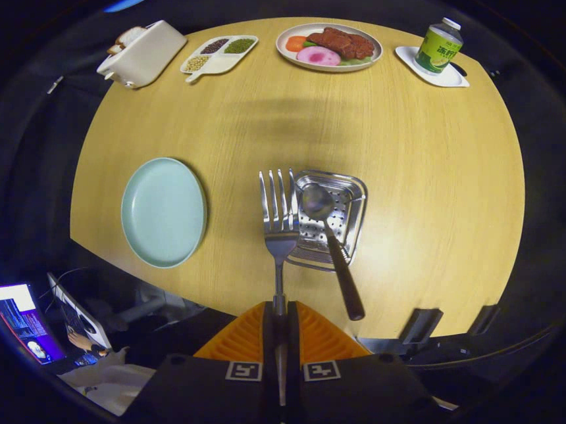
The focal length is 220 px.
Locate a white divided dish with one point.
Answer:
[218,54]

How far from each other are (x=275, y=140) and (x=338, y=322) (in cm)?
33.6

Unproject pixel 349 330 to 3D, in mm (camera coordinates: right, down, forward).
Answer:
(106, 212, 279)

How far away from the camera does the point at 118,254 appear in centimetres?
37.8

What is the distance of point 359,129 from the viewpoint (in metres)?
0.290

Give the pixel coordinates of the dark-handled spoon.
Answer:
(332, 245)

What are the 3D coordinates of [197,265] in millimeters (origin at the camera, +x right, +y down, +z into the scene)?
(-144, 103, 334)

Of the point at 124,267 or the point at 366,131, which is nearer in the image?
the point at 366,131

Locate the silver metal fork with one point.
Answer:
(280, 215)

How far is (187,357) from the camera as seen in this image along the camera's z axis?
0.057 meters

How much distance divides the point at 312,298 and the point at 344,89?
1.270 ft

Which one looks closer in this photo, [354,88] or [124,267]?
[354,88]

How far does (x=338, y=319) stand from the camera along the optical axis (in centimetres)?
28.5

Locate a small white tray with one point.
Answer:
(453,77)

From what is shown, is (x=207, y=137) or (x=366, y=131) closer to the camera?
(x=366, y=131)

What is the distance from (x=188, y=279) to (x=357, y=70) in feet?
1.732

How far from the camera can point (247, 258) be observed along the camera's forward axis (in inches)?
12.45

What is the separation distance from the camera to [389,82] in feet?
0.916

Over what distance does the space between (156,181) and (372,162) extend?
36.3 cm

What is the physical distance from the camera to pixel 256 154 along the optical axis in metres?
0.318

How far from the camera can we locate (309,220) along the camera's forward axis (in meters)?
0.287

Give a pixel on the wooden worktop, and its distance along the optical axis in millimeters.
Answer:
(415, 173), 271 millimeters

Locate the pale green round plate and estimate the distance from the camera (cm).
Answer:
(164, 212), 34.4 cm
